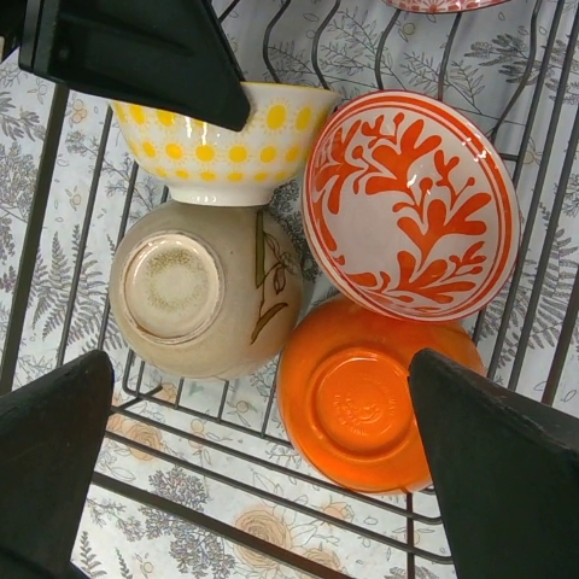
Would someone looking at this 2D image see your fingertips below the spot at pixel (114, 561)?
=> No.
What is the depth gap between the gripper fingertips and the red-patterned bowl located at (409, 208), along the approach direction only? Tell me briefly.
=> Something like 143 millimetres.
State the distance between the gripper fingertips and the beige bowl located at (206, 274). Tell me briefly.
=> roughly 124 millimetres
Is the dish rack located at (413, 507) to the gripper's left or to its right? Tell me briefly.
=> Right, judging by the image.
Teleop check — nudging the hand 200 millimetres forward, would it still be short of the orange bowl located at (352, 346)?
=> no
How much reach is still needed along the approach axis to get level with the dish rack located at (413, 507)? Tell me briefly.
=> About 22 millimetres.
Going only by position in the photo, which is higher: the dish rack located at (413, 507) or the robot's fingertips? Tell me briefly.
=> The robot's fingertips are higher in the photo.
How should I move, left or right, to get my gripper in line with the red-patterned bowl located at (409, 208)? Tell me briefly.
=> Right for the red-patterned bowl located at (409, 208).
